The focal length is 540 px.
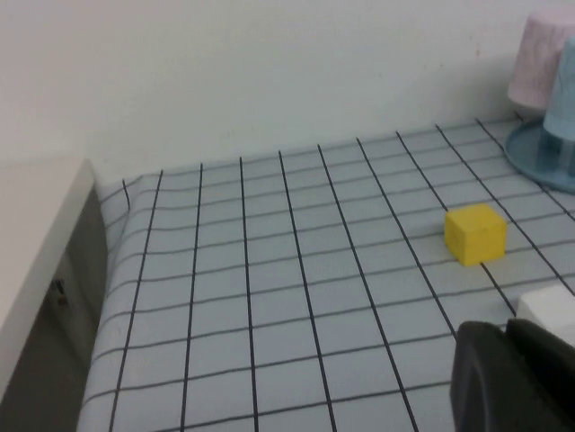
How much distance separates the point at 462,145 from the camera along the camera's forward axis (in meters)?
0.640

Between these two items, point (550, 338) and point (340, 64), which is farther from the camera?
point (340, 64)

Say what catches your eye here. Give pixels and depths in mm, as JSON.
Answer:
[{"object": "stand", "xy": [539, 157], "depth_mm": 586}]

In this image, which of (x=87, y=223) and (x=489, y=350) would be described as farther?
(x=87, y=223)

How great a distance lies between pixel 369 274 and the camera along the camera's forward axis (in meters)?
0.463

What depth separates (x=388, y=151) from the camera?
65.0cm

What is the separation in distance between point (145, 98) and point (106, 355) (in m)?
0.327

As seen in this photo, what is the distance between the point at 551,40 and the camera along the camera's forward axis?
0.521 meters

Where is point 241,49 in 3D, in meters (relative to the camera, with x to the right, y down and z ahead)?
(-0.055, -0.193, 0.617)

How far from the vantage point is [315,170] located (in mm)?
635

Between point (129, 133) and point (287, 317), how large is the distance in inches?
13.67

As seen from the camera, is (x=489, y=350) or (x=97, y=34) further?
(x=97, y=34)

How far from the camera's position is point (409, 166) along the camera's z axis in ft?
2.009

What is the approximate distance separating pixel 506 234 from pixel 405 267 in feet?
0.277

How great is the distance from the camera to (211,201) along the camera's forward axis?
0.605 metres

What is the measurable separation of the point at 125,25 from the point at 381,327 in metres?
0.419

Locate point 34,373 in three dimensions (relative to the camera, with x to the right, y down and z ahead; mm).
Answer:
(-355, 213, 768)

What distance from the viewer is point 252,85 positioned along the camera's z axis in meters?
0.643
